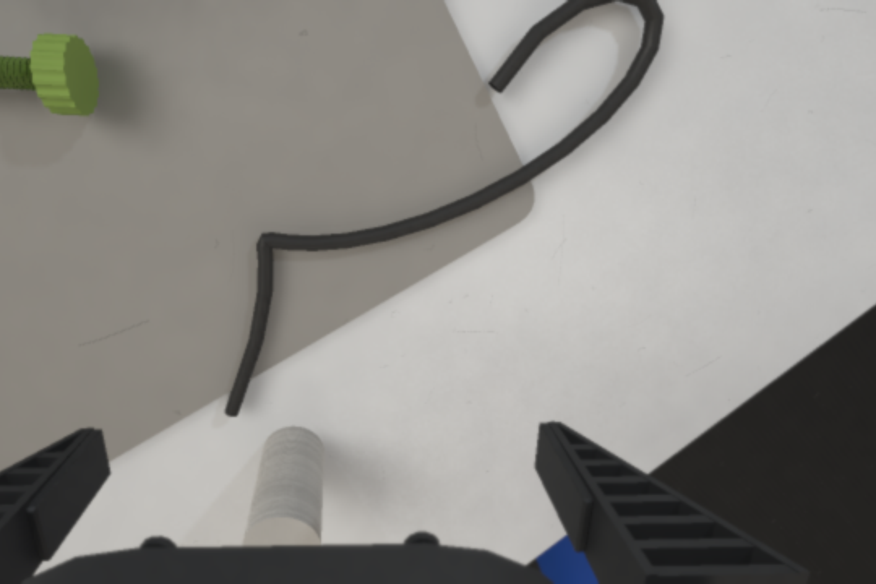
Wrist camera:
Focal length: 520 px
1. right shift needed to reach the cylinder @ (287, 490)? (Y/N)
N.
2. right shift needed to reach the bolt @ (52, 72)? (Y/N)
N.
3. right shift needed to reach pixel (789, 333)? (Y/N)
Y.
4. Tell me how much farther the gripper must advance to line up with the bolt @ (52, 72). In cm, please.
6.9
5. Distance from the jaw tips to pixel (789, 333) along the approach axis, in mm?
110
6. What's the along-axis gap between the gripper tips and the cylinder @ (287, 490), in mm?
59
